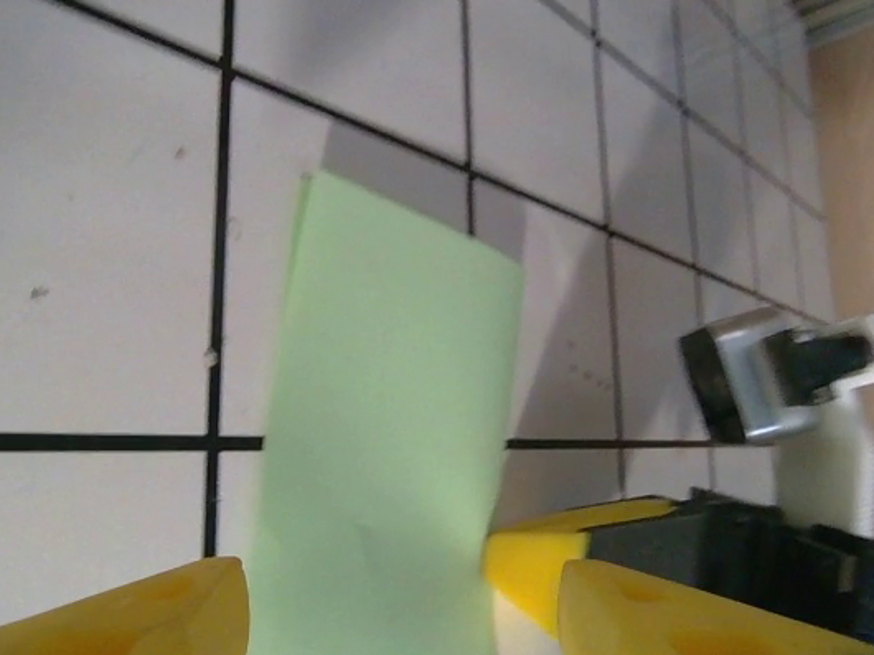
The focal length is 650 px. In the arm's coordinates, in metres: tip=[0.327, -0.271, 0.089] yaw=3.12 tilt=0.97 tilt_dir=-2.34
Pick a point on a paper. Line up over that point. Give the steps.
Paper: at (388, 449)
Spot straight below the gripper: (159, 549)
Offset right in the picture: about 0.069 m
Offset up in the picture: about 0.025 m
Picture right, in the arm's axes = (cos(yaw), sin(yaw)) = (cos(3.12), sin(3.12)) = (-1.000, 0.022)
Picture up, in the arm's axes = (-sin(yaw), cos(yaw)) = (-0.022, -1.000)
Move = offset right * picture right + offset up * picture up = 0.069 * (-1.000, 0.022) + 0.025 * (-0.022, -1.000) = (-0.070, -0.023) m
New position = tip + move = (0.327, -0.271) + (-0.070, -0.023) = (0.257, -0.294) m
Length of the move = sqrt((-0.070)^2 + (-0.023)^2) = 0.074 m
Already lined up (within 0.02 m)? 0.074 >= 0.02, so no
